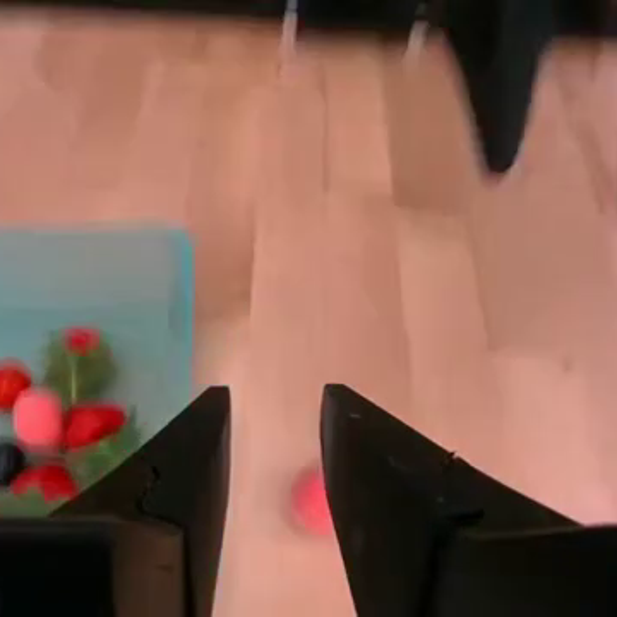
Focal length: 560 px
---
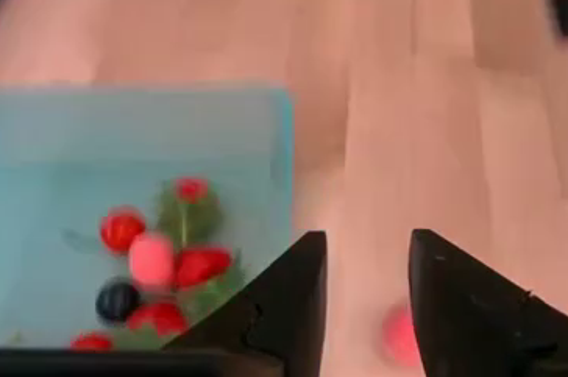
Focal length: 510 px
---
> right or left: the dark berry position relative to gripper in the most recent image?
Left.
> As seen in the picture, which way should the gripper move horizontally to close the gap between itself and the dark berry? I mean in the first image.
Left.
